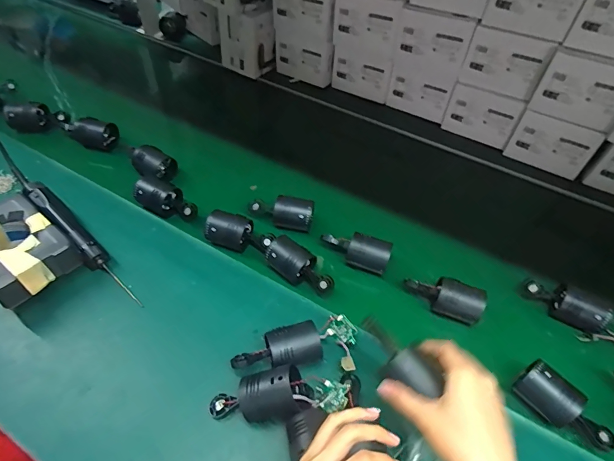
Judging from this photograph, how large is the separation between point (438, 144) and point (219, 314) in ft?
2.276

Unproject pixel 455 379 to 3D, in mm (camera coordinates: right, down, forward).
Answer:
(134, 136, 351)

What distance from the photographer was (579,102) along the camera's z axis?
0.720 meters

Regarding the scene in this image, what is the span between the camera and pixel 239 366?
1.596 ft

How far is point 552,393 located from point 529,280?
20.9cm

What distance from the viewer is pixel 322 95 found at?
1.019 meters

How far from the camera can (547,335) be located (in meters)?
0.595

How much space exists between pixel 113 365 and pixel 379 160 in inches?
31.77

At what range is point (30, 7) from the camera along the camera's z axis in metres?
1.507

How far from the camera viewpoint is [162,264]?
639 millimetres

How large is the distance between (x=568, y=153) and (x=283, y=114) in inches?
27.21

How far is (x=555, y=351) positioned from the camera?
58.2 centimetres

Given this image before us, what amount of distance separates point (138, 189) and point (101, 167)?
263 millimetres

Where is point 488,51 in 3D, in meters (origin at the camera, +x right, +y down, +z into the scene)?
(0.365, -0.361, 0.779)

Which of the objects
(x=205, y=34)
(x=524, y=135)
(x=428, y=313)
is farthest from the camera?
(x=205, y=34)

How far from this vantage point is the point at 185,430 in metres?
0.492

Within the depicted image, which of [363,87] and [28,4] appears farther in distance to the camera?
[28,4]

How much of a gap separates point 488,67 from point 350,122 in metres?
0.359

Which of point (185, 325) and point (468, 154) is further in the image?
point (468, 154)

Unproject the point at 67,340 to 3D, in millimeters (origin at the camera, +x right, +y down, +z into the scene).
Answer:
(-357, 164, 565)

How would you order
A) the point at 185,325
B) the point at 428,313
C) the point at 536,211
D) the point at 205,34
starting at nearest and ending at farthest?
1. the point at 185,325
2. the point at 428,313
3. the point at 536,211
4. the point at 205,34

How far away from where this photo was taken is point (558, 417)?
47.1 cm

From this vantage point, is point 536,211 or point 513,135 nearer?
point 513,135
